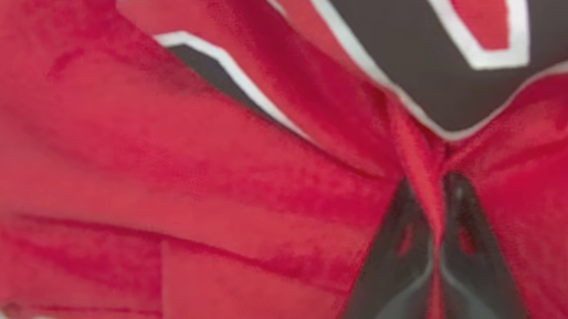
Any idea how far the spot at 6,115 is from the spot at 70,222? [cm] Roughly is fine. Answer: Straight line: 3 cm.
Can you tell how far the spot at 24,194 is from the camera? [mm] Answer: The depth is 123 mm.
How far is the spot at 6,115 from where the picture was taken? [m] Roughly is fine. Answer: About 0.13 m.
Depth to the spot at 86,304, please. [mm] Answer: Close to 121 mm.
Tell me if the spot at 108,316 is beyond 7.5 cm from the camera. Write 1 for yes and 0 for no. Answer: 1
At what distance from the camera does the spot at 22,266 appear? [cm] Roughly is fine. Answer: I'd estimate 12 cm.
